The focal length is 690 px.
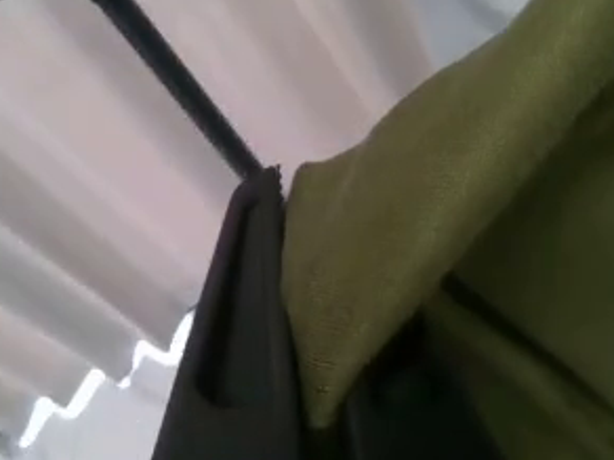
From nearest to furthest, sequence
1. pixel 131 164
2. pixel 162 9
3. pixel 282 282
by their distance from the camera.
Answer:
pixel 282 282 → pixel 162 9 → pixel 131 164

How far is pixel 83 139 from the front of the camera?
122.5 centimetres

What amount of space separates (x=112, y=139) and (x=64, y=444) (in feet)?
2.905

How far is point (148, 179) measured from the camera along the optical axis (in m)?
1.331

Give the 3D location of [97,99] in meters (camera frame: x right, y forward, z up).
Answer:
(-0.367, 1.173, 0.229)

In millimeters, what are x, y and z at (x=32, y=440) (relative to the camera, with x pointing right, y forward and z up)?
(-723, 1759, -556)

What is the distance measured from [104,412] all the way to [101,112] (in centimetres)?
85.8

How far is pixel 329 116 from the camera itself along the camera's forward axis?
133.5 centimetres

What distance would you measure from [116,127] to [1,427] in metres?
1.027

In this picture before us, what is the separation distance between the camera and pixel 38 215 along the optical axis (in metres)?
1.329

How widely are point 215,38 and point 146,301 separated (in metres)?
0.700

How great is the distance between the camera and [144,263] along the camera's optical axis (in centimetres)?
150.6

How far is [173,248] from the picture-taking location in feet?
4.907

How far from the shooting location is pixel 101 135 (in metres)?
1.227

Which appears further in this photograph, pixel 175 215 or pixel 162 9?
pixel 175 215

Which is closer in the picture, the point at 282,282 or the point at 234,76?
the point at 282,282

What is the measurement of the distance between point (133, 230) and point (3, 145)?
33.2 cm

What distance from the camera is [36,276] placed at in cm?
145.1

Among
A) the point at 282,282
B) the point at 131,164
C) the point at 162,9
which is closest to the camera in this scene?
the point at 282,282

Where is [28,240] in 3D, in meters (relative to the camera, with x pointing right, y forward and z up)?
(-0.574, 1.369, -0.022)

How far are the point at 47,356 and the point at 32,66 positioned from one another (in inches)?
32.91

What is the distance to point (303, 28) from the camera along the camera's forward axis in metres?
1.181

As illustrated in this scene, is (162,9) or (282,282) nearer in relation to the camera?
(282,282)
